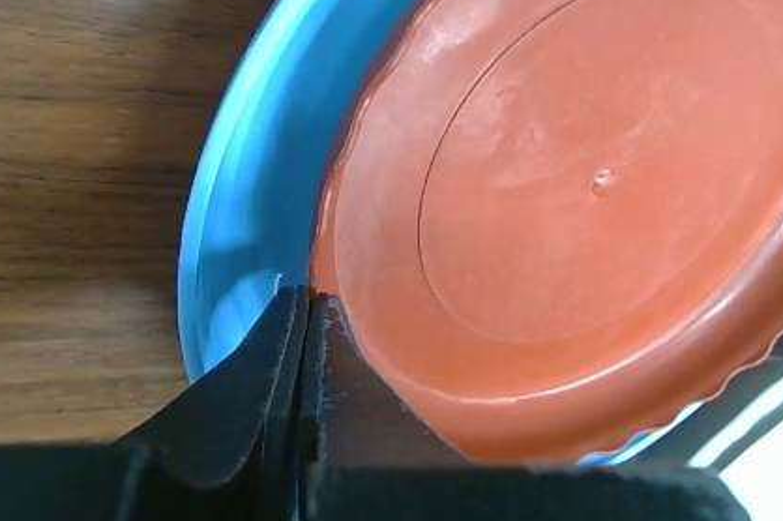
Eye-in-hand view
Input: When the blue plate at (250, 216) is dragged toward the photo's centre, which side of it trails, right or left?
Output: left
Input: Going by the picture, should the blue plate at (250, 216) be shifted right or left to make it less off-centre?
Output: right
